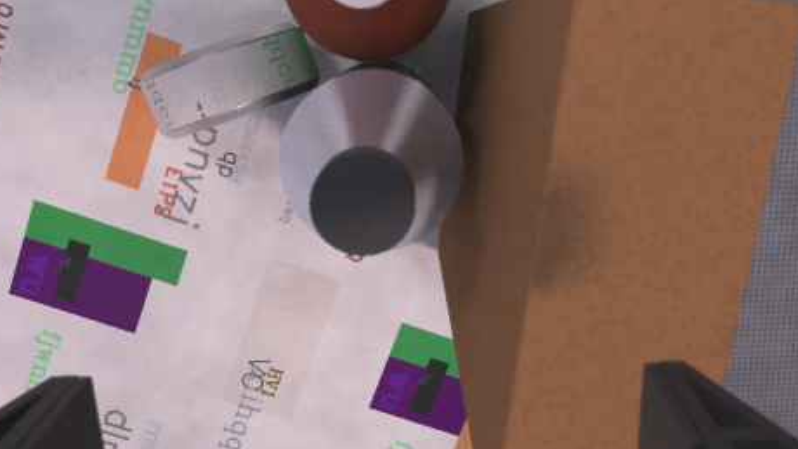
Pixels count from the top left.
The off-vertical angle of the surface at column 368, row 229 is 90 degrees.
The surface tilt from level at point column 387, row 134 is 64 degrees.
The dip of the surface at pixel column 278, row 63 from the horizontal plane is 46 degrees.
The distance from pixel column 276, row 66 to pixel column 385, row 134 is 127 mm.
